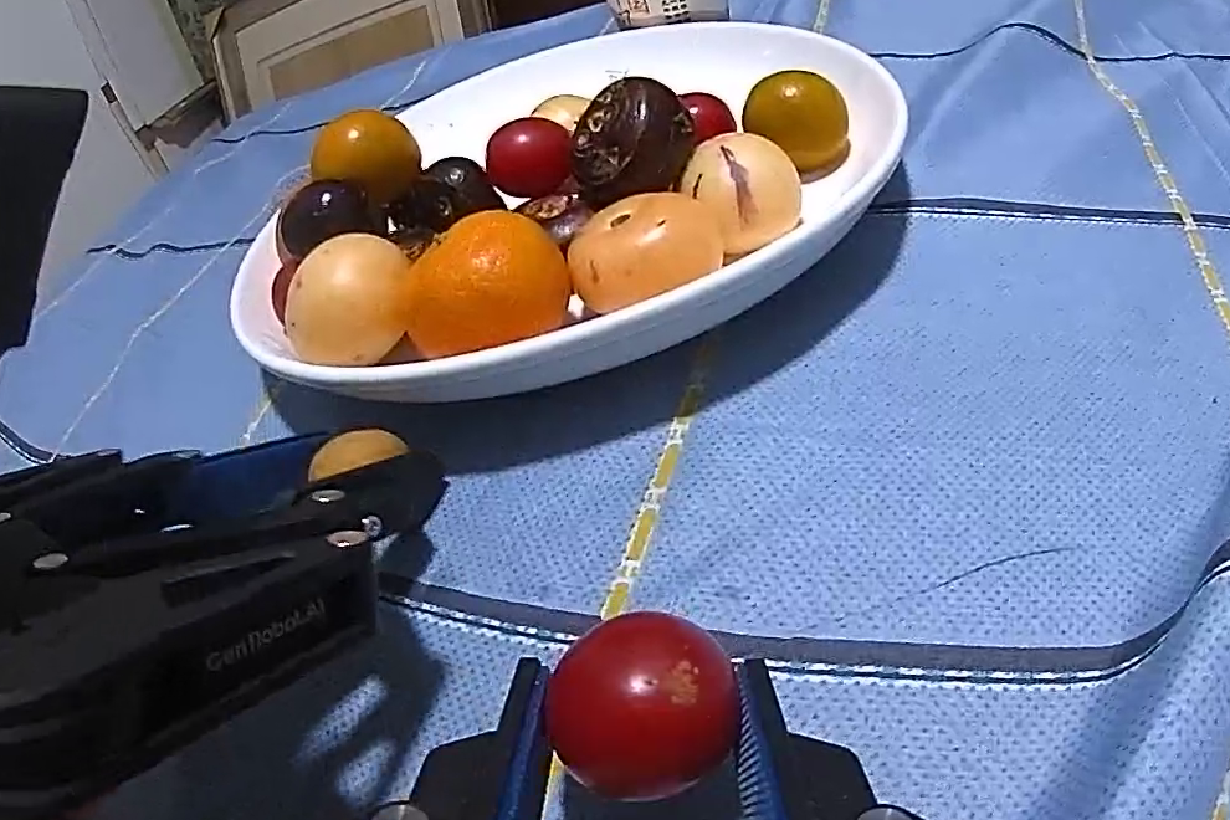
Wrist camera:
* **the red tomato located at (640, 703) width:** 0.028 m.
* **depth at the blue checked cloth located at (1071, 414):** 0.168 m.
